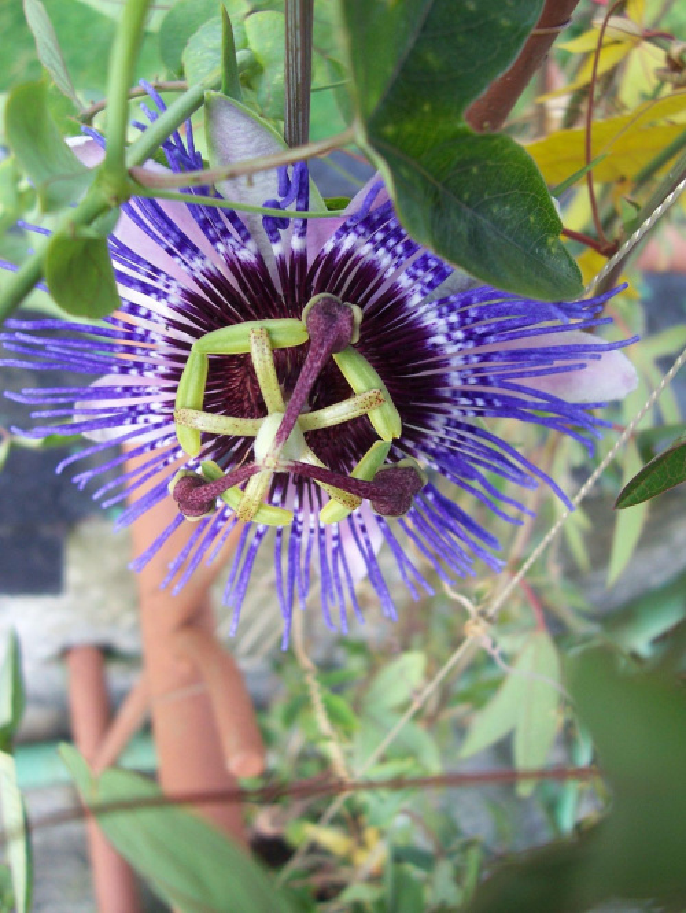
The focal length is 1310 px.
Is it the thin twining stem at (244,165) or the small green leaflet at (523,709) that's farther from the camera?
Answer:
The small green leaflet
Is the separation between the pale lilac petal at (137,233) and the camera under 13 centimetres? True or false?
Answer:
False
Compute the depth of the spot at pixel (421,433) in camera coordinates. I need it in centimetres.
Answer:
Approximately 20.7 centimetres
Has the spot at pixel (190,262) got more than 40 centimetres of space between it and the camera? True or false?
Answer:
False
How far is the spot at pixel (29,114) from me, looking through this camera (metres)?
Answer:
Approximately 0.139 metres
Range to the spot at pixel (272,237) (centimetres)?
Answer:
Approximately 17.2 centimetres
